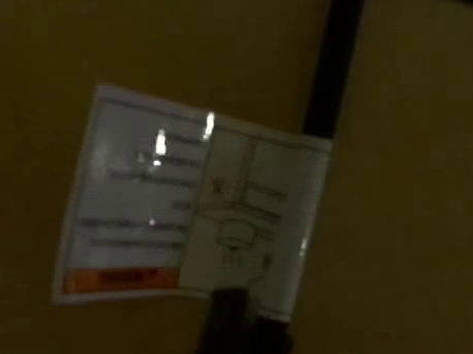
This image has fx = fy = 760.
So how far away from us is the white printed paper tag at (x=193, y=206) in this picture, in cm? 18.5 cm.
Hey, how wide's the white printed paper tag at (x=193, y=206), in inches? Looks like 2.3 in.
